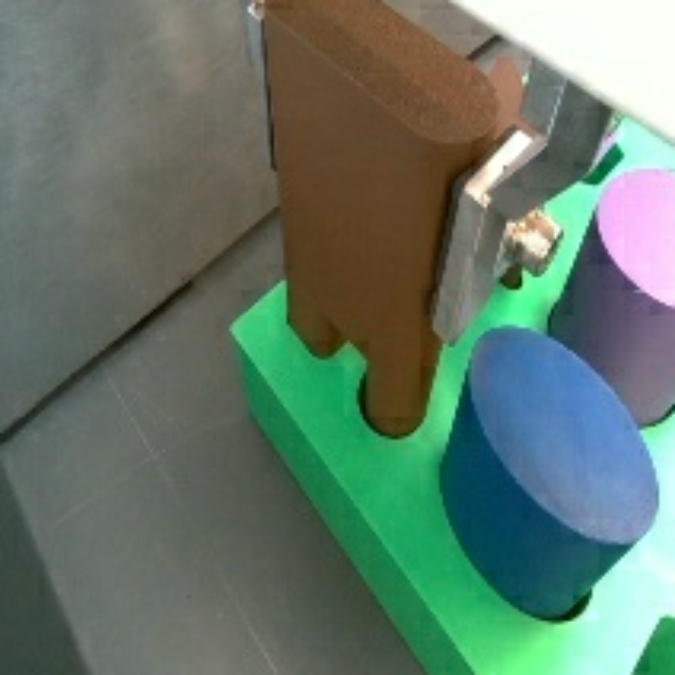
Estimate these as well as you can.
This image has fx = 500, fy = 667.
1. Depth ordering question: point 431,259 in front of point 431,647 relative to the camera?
Yes.
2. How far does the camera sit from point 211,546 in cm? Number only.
21.4
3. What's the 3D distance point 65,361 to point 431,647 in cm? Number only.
19.7
